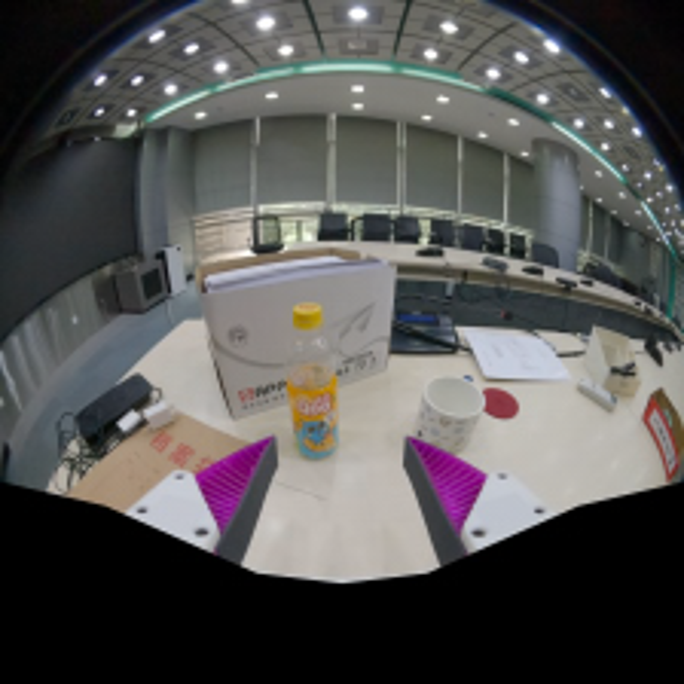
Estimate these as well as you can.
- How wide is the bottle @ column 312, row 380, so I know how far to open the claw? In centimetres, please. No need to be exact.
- 5 centimetres.
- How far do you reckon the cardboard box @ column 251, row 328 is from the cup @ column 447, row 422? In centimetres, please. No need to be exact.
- 29 centimetres.
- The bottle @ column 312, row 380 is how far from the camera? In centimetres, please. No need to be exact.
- 29 centimetres.
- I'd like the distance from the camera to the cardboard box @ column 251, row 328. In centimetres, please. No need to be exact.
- 36 centimetres.
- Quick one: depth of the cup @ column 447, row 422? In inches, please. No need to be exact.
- 13 inches.
